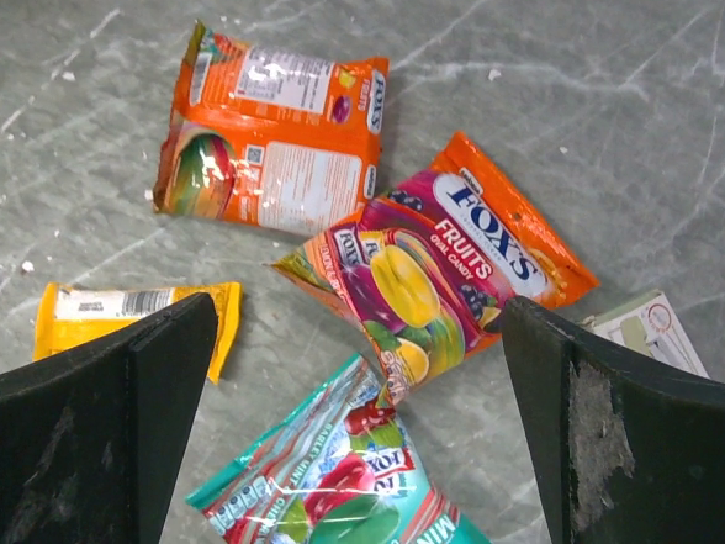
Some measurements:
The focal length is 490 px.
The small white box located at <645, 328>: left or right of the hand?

The side of the gripper that the small white box located at <645, 328> is on is the right.

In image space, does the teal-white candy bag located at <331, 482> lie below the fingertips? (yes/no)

Yes.

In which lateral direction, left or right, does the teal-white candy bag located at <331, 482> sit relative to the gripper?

With the gripper as reference, the teal-white candy bag located at <331, 482> sits to the left.

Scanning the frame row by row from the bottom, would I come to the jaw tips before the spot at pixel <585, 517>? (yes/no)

No.

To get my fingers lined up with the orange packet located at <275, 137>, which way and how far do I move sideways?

The left/right gap between the gripper fingers and the orange packet located at <275, 137> measures 6.3 centimeters left.

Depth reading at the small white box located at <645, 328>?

The camera sees the small white box located at <645, 328> at a depth of 29.7 centimeters.

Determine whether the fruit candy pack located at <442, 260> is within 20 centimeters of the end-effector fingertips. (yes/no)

yes

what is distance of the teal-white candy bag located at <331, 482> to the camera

Measured from the camera, the teal-white candy bag located at <331, 482> is 28.0 centimeters away.

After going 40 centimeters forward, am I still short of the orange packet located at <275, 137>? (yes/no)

no

